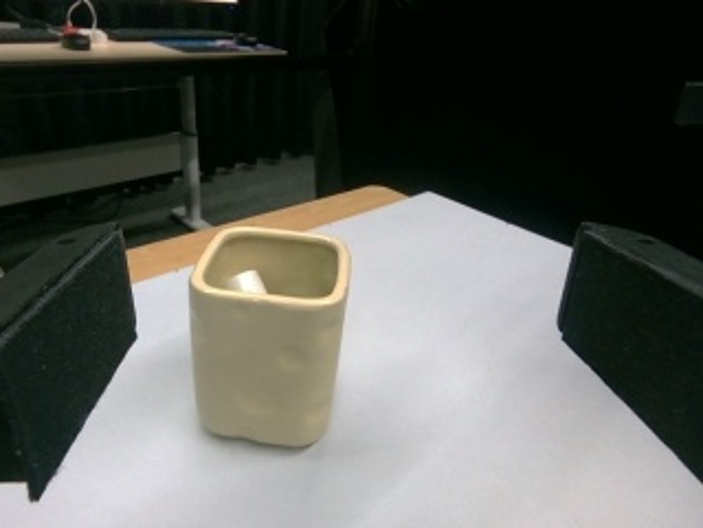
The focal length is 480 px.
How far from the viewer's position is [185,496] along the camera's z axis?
25.0 centimetres

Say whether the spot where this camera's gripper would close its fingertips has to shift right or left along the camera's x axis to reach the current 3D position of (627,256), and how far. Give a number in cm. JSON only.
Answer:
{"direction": "right", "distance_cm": 4.0}

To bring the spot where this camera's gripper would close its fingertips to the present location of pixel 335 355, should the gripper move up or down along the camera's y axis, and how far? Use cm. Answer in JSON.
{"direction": "down", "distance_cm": 4.7}

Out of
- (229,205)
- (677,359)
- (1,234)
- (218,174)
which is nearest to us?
(677,359)

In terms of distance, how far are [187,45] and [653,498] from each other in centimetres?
150.1

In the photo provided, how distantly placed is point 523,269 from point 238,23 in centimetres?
224.5

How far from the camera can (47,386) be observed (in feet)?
0.189

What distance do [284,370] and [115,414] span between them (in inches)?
5.08

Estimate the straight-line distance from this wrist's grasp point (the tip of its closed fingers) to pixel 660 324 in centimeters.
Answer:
6.0

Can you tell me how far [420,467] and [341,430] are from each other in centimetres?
5.3

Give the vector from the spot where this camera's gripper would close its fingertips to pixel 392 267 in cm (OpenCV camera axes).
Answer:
(4.0, 0.1, 38.8)

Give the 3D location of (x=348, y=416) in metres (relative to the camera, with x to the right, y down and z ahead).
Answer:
(-0.003, 0.100, 0.315)

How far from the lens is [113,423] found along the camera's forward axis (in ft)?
0.933

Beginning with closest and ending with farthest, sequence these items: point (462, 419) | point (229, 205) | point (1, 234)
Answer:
point (462, 419)
point (1, 234)
point (229, 205)

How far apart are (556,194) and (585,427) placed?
2.421ft

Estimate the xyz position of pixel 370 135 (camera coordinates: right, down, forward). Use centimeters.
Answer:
(5.5, -39.8, 148.6)

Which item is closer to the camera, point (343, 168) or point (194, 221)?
point (343, 168)

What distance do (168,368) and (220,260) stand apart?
107mm

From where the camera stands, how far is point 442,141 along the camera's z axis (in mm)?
1220

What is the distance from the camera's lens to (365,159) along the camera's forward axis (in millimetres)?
1524

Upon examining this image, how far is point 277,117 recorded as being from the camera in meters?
2.676

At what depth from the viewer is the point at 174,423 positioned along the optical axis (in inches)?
11.48

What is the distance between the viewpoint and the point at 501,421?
32.6cm

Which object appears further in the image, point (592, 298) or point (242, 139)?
point (242, 139)

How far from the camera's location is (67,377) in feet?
0.205

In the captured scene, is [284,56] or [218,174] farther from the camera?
[218,174]

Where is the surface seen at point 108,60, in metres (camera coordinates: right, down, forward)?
(-0.544, -0.456, 1.023)
